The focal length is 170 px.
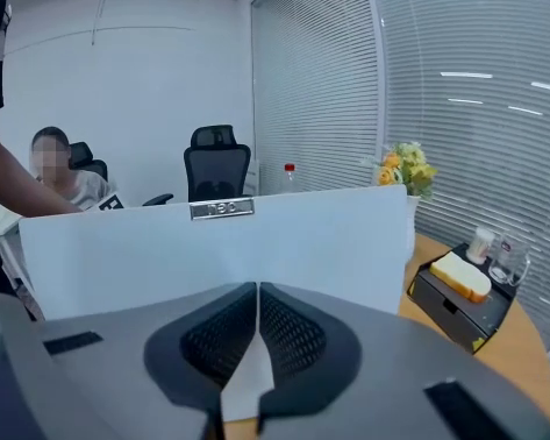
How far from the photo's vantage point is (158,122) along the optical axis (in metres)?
1.15

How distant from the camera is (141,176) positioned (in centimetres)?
123.2

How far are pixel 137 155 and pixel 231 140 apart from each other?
0.85 m

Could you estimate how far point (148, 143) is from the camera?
116.5 centimetres

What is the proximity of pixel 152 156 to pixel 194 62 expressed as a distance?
930 mm

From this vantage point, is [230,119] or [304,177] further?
[230,119]

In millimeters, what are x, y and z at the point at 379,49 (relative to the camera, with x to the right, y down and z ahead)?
(472, -711, 487)

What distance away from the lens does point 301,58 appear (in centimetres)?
81.6

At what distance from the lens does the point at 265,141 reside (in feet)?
4.46

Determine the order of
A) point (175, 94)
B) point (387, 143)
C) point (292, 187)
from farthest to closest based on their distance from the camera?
1. point (175, 94)
2. point (387, 143)
3. point (292, 187)

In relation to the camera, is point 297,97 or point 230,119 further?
point 230,119

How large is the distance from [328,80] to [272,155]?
2.311 feet

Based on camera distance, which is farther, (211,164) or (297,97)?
(211,164)

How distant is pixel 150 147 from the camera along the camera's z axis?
1187 millimetres

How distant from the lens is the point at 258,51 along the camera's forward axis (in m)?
1.07

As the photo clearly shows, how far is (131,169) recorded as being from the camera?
116.6 cm

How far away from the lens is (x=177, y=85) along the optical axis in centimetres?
109.9

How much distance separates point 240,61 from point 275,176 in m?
1.22

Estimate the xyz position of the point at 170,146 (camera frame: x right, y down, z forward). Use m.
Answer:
(-0.904, -0.623, 1.276)

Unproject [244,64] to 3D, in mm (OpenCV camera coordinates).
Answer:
(-276, -1491, 1292)

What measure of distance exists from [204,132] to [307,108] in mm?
742

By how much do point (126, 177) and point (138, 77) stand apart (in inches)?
33.64

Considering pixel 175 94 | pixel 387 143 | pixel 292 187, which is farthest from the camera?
pixel 175 94
